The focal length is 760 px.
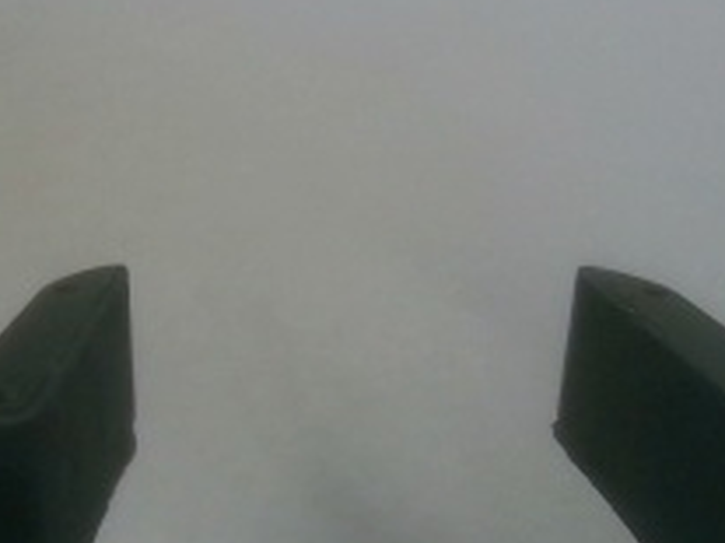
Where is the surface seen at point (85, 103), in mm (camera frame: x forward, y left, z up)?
(237, 89, 54)

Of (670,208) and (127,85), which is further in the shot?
(127,85)

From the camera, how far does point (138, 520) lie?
0.521 ft

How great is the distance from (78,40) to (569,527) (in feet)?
0.711

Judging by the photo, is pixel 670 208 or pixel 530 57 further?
pixel 530 57

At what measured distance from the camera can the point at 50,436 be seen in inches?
2.65

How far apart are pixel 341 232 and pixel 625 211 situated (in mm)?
76

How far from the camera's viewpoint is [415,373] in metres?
0.181

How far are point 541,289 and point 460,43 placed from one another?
0.099 m

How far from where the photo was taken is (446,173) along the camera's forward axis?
22.0 cm

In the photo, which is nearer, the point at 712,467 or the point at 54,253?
the point at 712,467

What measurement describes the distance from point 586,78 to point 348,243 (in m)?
0.099

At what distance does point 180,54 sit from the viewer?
9.93 inches

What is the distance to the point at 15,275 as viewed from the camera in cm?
19.6

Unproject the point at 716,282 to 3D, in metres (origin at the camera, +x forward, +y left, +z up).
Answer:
(0.199, -0.087, -0.003)

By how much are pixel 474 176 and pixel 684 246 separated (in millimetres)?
57

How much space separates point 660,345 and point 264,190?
0.479ft

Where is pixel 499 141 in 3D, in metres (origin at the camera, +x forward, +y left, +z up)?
(0.228, -0.039, 0.038)

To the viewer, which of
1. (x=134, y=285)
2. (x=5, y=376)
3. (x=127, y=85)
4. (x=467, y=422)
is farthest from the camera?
(x=127, y=85)

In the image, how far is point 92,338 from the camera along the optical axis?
3.11 inches

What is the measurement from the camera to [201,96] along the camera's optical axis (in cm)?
23.9

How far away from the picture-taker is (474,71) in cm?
24.6

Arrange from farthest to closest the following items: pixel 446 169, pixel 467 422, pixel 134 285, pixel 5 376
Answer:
1. pixel 446 169
2. pixel 134 285
3. pixel 467 422
4. pixel 5 376
